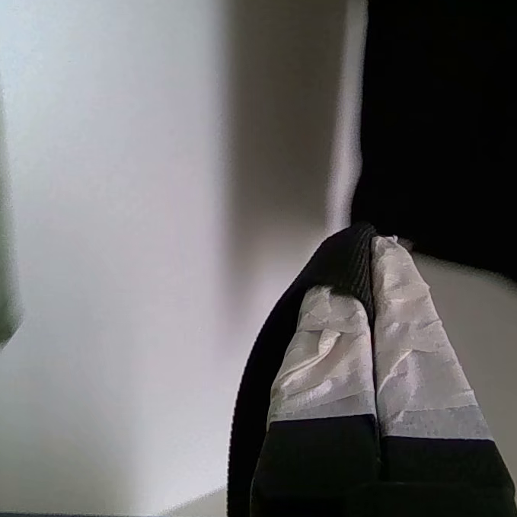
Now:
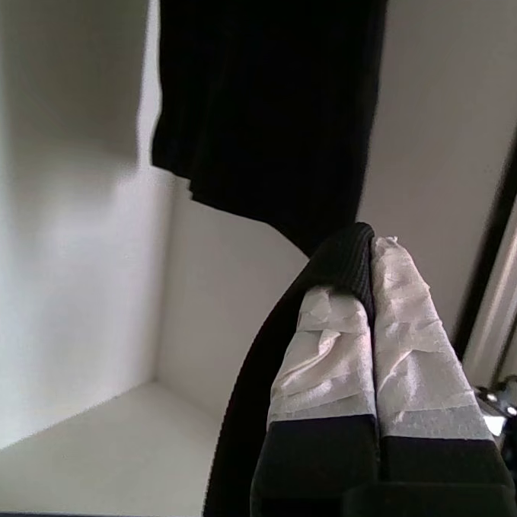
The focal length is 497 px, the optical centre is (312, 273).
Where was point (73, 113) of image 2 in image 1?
[283, 183]
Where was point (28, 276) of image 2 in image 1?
[243, 328]
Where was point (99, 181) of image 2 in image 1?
[300, 242]
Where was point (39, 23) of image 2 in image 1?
[261, 110]
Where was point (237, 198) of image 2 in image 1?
[456, 244]
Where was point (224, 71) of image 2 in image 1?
[441, 127]
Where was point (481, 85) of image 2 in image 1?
out of view
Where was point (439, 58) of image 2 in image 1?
out of view
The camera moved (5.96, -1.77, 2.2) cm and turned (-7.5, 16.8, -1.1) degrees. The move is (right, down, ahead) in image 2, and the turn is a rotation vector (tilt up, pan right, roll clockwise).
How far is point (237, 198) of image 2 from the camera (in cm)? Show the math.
Same point in image 1: (456, 244)
Lens distortion: small
Corrected for the turn = (456, 244) rotated by (7.5, -16.8, 1.1) degrees = (308, 181)
Disparity in x = 308 - 237 = 71 px
Pixels from centre = 308 - 312 = -4 px
Depth = (focal length · move right - pixels from centre · move ahead) / disparity = (497 · 5.96 - (-4) · 2.2) / 71 = (2962.12 - (-8.8)) / 71 = 2970.92 / 71 = 41.8 cm
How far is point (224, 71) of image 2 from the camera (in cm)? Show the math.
Same point in image 1: (441, 127)
Lens distortion: small
Corrected for the turn = (441, 127) rotated by (7.5, -16.8, 1.1) degrees = (298, 60)
Disparity in x = 298 - 224 = 74 px
Pixels from centre = 298 - 312 = -14 px
Depth = (focal length · move right - pixels from centre · move ahead) / disparity = (497 · 5.96 - (-14) · 2.2) / 74 = (2962.12 - (-30.8)) / 74 = 2992.92 / 74 = 40.4 cm
